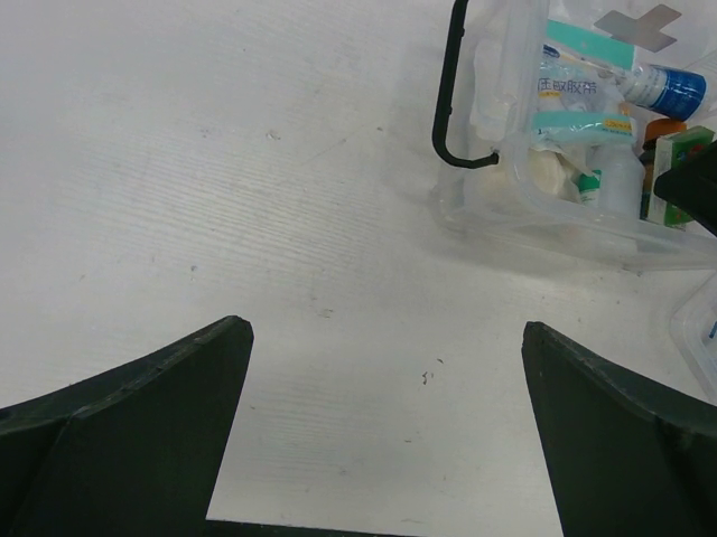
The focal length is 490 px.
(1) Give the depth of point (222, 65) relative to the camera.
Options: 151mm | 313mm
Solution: 313mm
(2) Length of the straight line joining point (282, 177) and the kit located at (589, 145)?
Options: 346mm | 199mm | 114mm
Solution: 199mm
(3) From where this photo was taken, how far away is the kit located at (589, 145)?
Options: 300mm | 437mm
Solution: 300mm
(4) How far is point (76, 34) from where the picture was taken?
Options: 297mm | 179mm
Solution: 297mm
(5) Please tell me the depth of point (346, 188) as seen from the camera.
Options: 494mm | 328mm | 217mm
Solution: 328mm
